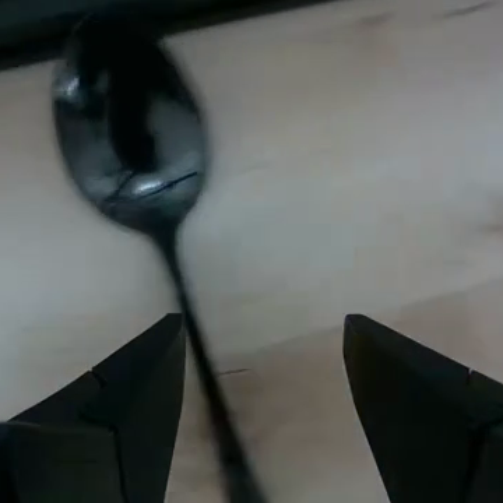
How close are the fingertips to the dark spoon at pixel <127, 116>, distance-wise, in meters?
0.067
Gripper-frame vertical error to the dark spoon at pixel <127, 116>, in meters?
0.049 up
